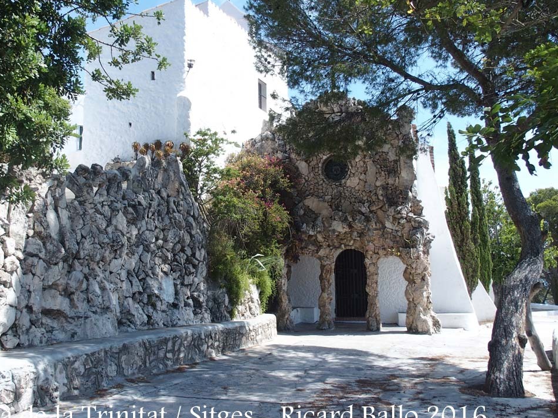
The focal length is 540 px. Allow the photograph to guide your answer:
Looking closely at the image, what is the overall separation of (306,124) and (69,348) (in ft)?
21.1

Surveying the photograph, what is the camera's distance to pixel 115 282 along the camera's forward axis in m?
8.59

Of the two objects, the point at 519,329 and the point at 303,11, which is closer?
the point at 519,329

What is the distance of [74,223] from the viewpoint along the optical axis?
7887 mm

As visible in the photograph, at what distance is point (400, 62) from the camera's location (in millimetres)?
10185

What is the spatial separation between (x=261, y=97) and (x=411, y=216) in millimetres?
7390

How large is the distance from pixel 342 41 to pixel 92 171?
5225 millimetres

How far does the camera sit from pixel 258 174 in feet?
47.5

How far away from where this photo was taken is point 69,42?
20.1ft

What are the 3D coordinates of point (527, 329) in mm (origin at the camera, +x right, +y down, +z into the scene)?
(3743, 1818, 8363)

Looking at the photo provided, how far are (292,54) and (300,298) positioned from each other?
922 centimetres

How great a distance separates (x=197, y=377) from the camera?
7782 millimetres

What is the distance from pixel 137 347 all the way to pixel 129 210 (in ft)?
8.45

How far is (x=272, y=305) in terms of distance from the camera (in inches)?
611

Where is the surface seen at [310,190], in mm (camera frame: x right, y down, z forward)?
(903, -539, 15629)

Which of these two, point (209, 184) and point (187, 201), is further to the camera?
point (209, 184)

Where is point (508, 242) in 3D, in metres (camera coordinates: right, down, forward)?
(10.04, 1.44, 24.12)

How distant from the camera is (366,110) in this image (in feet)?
33.2

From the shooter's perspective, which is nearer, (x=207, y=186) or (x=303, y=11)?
(x=303, y=11)

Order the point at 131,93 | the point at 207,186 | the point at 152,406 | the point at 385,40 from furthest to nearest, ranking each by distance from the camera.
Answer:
the point at 207,186 > the point at 385,40 > the point at 131,93 > the point at 152,406

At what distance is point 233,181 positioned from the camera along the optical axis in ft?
42.9

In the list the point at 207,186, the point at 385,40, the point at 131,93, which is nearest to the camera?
the point at 131,93

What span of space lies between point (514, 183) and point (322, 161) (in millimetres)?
7928
